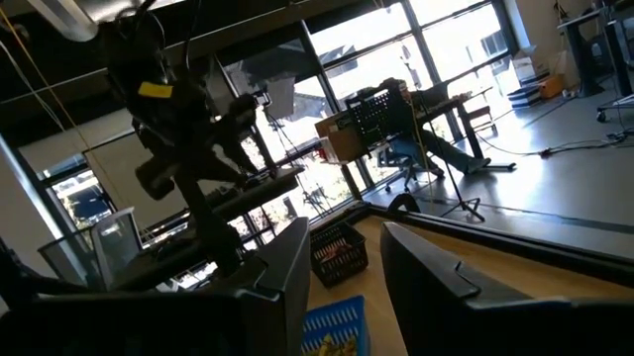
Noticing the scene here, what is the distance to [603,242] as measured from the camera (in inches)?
61.63

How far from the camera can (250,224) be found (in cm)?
369.8

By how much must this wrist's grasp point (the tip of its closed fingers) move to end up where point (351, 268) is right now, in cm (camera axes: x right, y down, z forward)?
(4.1, 14.0, 46.1)

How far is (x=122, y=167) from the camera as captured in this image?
324.5 cm

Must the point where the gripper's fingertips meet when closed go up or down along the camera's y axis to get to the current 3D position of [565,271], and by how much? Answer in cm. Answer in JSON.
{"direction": "down", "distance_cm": 8.6}

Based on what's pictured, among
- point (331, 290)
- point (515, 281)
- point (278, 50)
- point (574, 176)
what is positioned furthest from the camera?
point (278, 50)

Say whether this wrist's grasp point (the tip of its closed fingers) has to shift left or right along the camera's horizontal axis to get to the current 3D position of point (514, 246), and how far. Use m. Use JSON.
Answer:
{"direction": "right", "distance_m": 0.246}

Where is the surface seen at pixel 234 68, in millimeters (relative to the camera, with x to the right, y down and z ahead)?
(-985, -1243, 3616)

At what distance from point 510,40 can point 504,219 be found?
3.63 meters

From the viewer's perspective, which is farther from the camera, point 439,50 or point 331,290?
point 439,50

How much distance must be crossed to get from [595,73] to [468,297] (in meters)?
5.05

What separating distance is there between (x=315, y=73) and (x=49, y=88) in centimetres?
263.2

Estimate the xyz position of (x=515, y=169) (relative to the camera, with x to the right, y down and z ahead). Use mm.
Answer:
(1719, -85, 2844)

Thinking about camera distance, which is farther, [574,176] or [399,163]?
[399,163]

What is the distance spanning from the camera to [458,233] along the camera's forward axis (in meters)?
0.53

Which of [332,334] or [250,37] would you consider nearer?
[332,334]

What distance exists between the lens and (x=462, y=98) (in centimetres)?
280.7

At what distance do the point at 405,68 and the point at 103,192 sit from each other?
3.78 m

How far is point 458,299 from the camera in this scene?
6.0 centimetres

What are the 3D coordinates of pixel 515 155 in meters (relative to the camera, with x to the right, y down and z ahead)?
(1.863, -0.225, 3.082)

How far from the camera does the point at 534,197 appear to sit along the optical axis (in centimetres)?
226.7

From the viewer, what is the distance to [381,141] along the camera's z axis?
2505 millimetres

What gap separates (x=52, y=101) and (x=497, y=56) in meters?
5.37

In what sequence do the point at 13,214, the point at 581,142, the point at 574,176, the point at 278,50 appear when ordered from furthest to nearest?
the point at 278,50 → the point at 13,214 → the point at 581,142 → the point at 574,176

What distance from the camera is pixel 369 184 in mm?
3717

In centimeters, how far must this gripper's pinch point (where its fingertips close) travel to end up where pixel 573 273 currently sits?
37.3

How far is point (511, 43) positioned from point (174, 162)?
17.967ft
